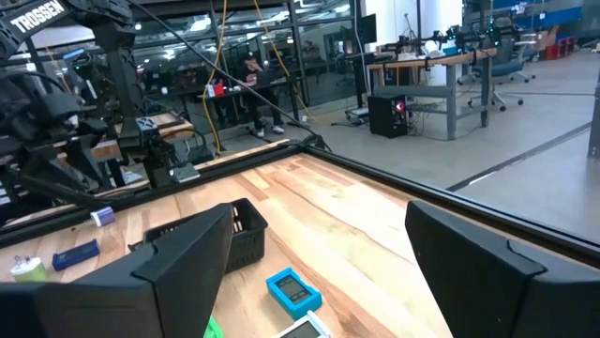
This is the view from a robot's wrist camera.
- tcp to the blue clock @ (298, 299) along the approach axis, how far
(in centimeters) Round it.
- About 16 cm.
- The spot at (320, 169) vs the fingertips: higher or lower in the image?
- The spot at (320, 169) is higher in the image.
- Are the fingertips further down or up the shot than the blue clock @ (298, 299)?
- In the shot, the fingertips appear further up.
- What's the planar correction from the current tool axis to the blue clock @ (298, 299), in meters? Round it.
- You'd move 0.01 m left and 0.19 m down.
